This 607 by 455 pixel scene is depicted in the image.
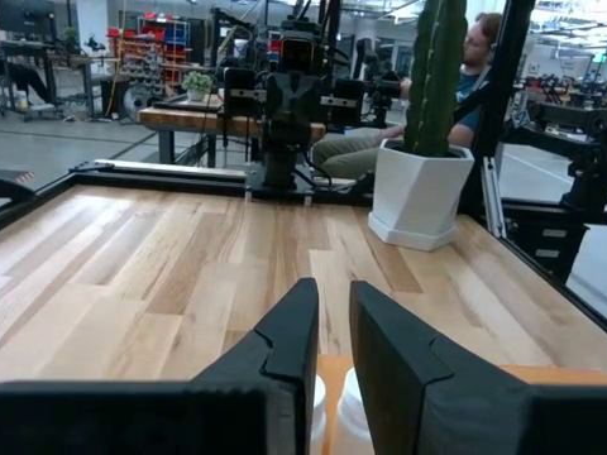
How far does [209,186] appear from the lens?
2.459 ft

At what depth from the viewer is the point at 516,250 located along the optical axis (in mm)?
616

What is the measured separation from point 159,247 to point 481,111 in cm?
56.2

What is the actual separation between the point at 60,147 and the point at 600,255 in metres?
4.37

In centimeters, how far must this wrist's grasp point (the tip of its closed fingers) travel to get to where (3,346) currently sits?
35.7

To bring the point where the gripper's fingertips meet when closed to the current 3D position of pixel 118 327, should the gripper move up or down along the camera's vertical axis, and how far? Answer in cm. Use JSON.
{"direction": "down", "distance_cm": 7.3}

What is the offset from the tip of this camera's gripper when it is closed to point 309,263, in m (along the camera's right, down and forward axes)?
(-0.002, 0.027, 0.423)

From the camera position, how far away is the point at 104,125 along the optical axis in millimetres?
4670

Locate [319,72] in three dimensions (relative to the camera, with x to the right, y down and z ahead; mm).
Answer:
(22, -219, 579)

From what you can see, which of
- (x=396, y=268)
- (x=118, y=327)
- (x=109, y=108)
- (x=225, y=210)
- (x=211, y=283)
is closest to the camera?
(x=118, y=327)

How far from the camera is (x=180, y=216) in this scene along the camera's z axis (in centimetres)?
63.5

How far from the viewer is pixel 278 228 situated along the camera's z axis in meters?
0.63

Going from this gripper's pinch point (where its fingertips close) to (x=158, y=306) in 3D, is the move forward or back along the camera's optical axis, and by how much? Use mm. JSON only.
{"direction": "forward", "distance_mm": 303}

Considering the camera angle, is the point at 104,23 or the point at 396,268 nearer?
the point at 396,268

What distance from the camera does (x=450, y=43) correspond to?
53.1 centimetres

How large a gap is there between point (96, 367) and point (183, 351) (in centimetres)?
6.9

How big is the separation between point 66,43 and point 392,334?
17.026 ft

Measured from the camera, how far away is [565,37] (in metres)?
3.34

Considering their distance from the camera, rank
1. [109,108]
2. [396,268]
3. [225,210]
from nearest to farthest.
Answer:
[396,268] < [225,210] < [109,108]

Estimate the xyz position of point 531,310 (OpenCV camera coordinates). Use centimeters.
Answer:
(26.2, 9.5, 46.9)

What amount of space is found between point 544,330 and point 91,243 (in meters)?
0.55

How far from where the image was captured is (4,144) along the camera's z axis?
359.4 centimetres

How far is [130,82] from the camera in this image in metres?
4.14

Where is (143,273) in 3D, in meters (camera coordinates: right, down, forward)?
(-0.185, 0.053, 0.471)

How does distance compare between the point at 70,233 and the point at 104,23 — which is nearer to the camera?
the point at 70,233

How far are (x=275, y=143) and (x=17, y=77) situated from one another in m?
4.88
